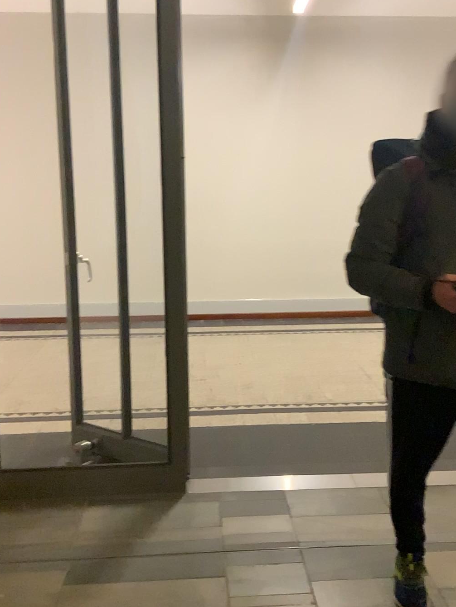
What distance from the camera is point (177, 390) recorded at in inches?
134

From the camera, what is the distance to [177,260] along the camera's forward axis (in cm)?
333

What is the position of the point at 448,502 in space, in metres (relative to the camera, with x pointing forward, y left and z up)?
(3.22, -0.98, -0.88)

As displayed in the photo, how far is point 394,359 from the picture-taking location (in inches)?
90.7

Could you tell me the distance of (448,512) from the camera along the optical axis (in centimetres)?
313

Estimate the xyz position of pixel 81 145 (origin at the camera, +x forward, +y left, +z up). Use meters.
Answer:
(4.67, 0.94, 1.02)

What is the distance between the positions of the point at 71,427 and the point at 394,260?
209 centimetres

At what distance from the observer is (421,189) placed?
213cm

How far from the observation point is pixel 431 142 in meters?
2.12

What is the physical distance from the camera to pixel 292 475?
361 cm

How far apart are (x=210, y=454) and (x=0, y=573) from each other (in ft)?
4.49

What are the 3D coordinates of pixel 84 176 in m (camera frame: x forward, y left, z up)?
(4.68, 0.92, 0.82)

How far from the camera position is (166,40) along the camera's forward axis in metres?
3.23

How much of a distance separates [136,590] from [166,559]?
224 millimetres

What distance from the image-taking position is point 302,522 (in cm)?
312

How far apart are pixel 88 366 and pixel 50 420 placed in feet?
1.29
